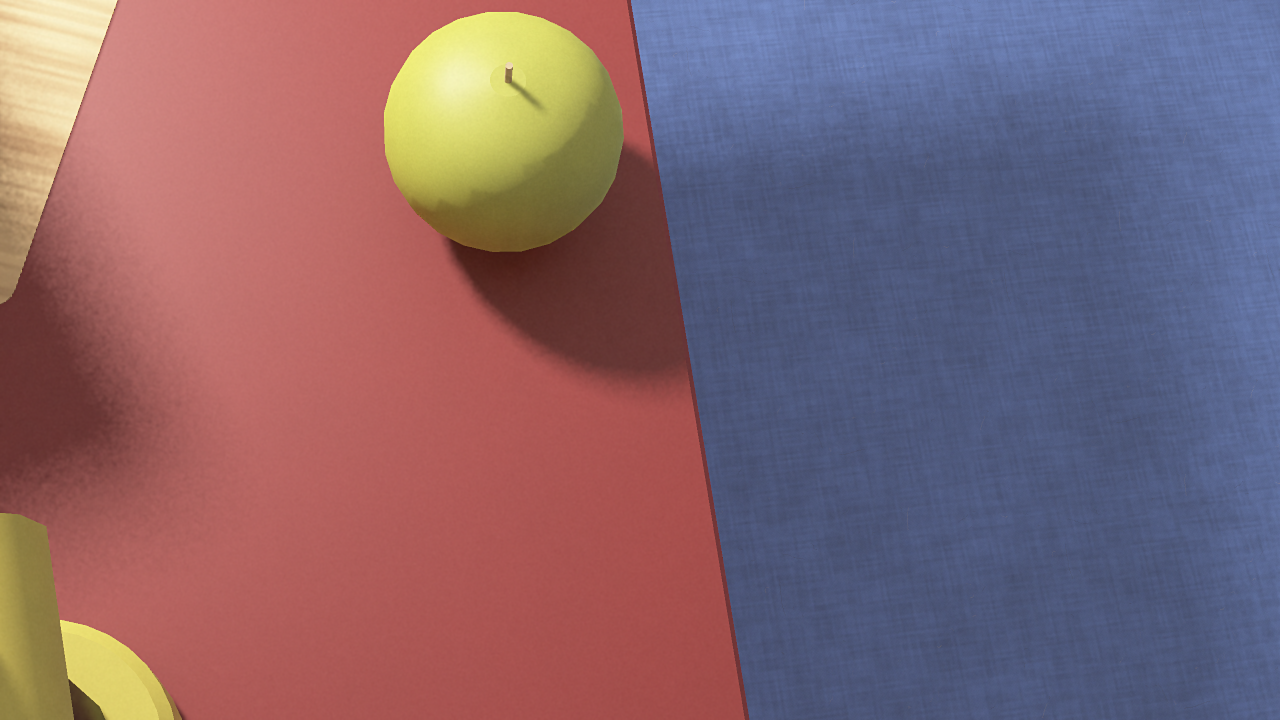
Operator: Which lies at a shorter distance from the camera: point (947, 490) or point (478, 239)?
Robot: Point (478, 239)
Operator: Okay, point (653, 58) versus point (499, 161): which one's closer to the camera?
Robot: Point (499, 161)
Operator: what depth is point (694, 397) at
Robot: 66.2cm
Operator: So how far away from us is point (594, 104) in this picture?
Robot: 62.1cm
